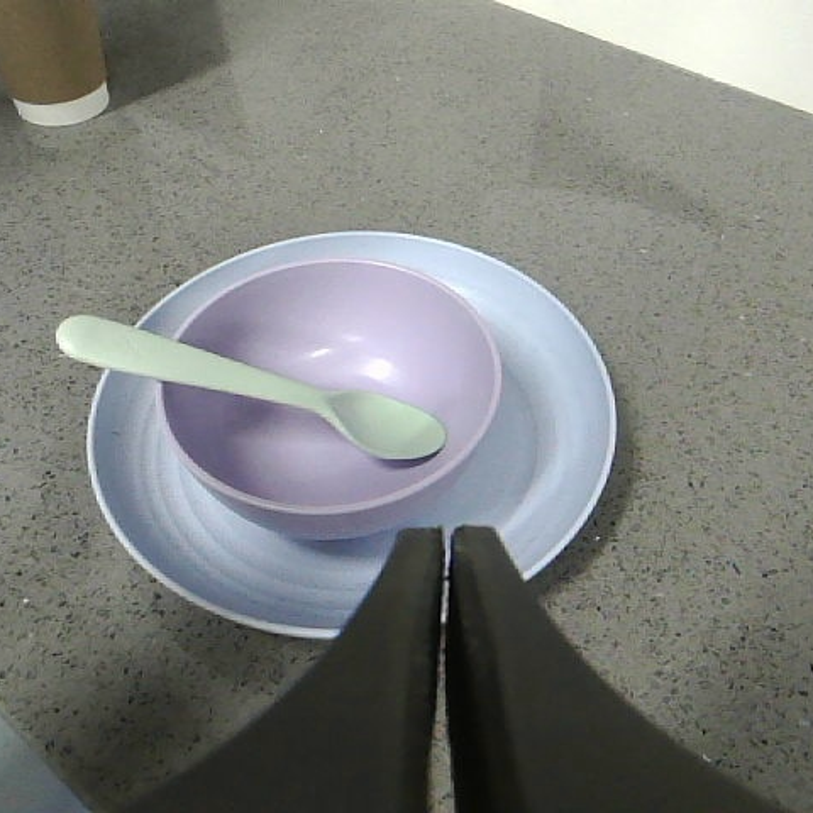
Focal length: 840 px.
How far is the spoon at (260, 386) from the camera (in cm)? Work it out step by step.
Physical size ≈ 15.8 cm
Edge pixels: (62, 323), (441, 445)
Size in pixels = √((441 - 62)² + (445 - 323)²) = 398 px
Distance from the camera = focal length · physical size / size in pixels = 840 · 15.8 / 398 = 33.3 cm
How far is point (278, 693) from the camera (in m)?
0.313
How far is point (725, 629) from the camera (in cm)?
33.5
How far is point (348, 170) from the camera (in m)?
0.538
